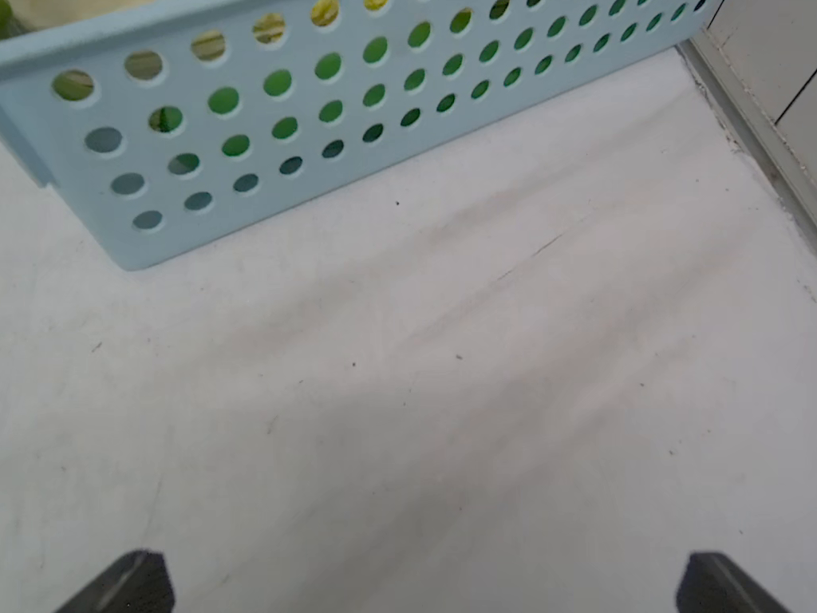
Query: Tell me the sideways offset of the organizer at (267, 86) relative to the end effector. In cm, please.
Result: Left 4.6cm
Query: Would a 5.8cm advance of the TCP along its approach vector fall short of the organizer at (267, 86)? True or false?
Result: True
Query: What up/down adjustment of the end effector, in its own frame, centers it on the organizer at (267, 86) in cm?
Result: Up 6.4cm
